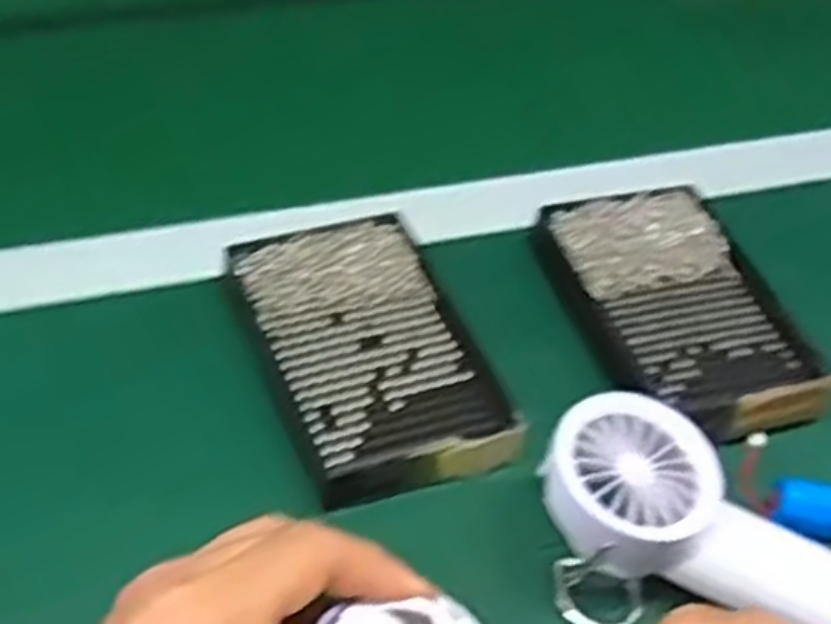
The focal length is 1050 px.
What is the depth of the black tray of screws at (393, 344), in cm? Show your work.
Opposite edges: (321, 226), (431, 484)
Actual span ≈ 12.2 cm
Span in the image = sqrt((431 - 321)^2 + (484 - 226)^2) = 280 px
Distance = focal length * actual span / span in the image = 1050 * 12.2 / 280 = 45.8 cm
